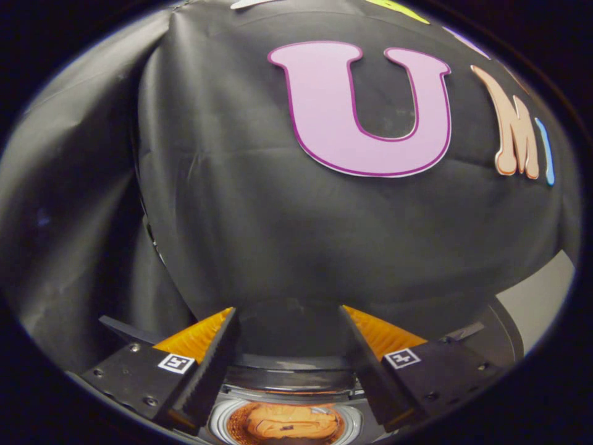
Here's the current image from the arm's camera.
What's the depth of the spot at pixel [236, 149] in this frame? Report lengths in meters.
around 0.286m

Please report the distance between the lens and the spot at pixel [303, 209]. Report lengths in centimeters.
around 31.7cm

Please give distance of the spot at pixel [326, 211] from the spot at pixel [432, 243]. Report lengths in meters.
around 0.211m

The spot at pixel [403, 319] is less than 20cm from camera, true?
no

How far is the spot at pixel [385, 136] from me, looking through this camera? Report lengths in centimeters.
around 25.2cm

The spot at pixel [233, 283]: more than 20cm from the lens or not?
yes

